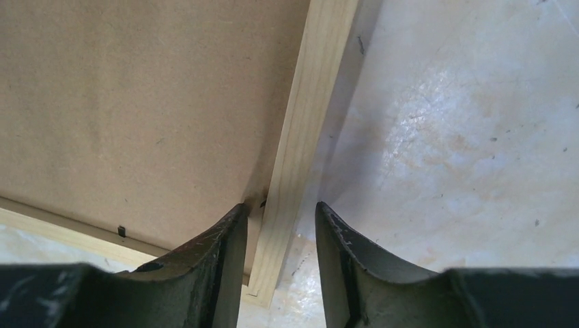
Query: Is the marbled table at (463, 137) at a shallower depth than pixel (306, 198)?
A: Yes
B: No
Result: A
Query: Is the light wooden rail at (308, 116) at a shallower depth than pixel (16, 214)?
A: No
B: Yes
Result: B
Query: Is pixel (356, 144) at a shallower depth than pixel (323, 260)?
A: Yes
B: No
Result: B
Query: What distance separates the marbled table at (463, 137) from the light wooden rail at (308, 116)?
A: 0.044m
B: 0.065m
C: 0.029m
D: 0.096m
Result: B
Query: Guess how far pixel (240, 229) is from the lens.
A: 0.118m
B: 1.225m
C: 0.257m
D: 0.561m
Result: A
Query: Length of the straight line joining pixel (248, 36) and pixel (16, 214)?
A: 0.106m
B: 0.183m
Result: B
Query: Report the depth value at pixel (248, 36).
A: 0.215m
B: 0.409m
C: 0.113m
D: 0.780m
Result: C
